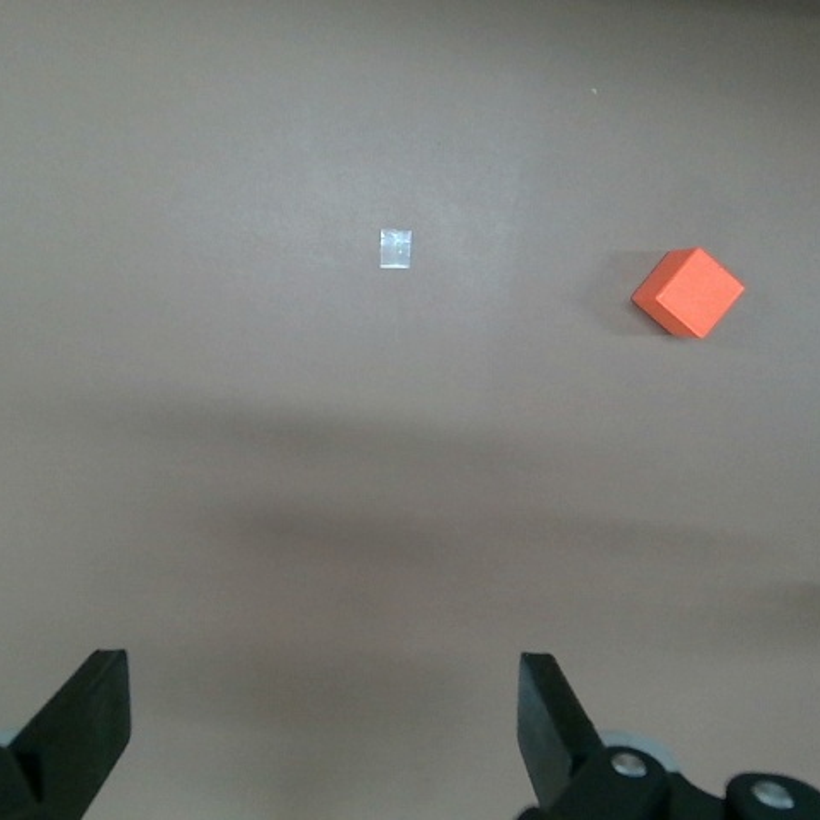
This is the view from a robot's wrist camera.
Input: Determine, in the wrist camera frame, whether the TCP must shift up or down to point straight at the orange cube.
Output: It has to go up to point at the orange cube.
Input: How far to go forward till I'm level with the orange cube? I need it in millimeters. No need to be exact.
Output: 341 mm.
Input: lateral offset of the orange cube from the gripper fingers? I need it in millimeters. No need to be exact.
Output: 251 mm right to line up with the orange cube.
